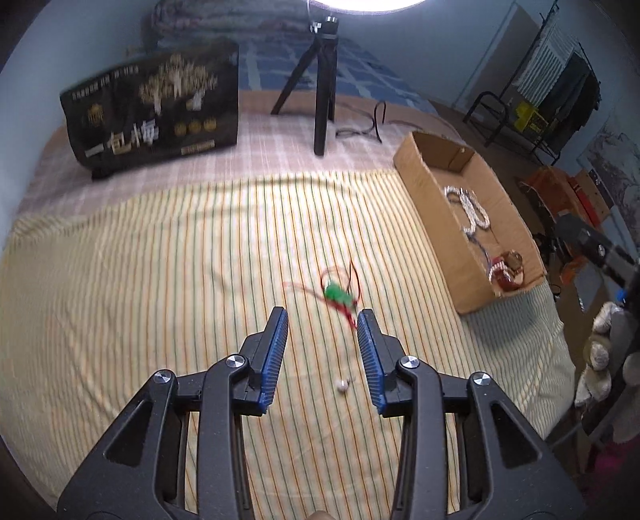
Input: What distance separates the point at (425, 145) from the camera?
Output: 0.338 m
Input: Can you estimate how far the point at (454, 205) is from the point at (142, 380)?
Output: 0.444 m
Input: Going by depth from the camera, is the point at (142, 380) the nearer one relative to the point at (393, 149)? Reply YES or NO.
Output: YES
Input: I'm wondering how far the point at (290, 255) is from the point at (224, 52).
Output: 0.243 m
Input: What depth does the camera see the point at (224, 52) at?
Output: 0.191 m
